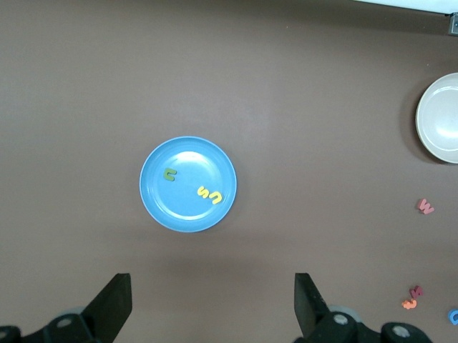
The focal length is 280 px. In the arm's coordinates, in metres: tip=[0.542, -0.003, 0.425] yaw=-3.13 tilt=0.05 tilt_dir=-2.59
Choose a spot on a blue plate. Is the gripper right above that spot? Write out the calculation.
Blue plate: at (179, 211)
Going straight down, the gripper lands at: (217, 192)
Error right in the picture ≈ -0.080 m
Error up in the picture ≈ -0.040 m
Picture right, in the arm's axes = (cos(yaw), sin(yaw)) = (cos(-3.13), sin(-3.13)) = (-1.000, -0.012)
Picture up, in the arm's axes = (-sin(yaw), cos(yaw)) = (0.012, -1.000)
Move = error right · picture right + error up · picture up = -0.080 · (-1.000, -0.012) + (-0.040) · (0.012, -1.000) = (0.080, 0.041) m
Goal = tip + move = (0.542, -0.003) + (0.080, 0.041) = (0.622, 0.038) m
Distance to move = √(0.080² + 0.041²) = 0.090 m
Lined up (within 0.02 m)? 0.090 ≥ 0.02, so no
